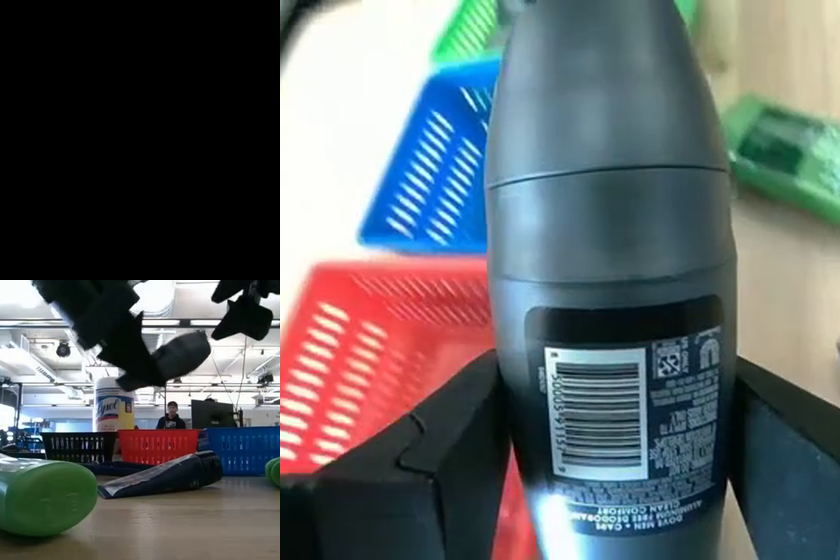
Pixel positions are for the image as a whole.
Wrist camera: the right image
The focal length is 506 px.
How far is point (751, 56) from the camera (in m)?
0.277
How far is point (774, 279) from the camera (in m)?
0.218
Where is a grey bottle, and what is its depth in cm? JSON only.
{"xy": [608, 265], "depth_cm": 7.3}
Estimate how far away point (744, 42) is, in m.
0.284
